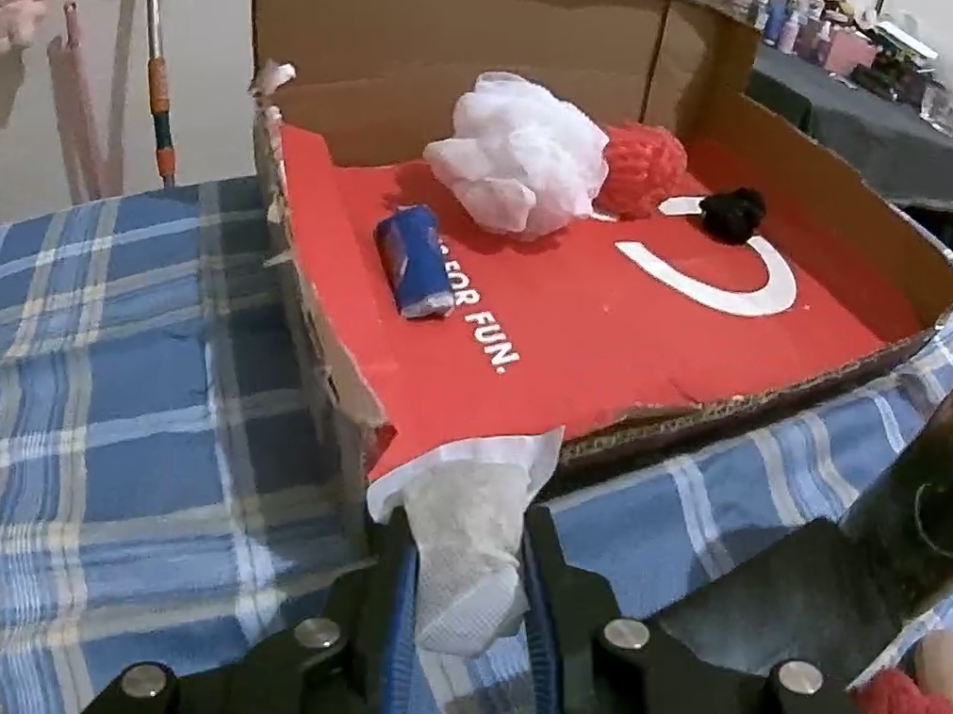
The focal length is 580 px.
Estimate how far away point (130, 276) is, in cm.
26.0
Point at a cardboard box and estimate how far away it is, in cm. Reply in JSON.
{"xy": [386, 41], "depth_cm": 30.2}
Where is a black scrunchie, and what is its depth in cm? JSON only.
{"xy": [731, 216], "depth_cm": 34.5}
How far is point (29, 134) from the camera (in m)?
0.843
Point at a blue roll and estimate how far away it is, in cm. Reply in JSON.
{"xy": [407, 236], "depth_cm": 27.5}
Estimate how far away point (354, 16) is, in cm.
28.3
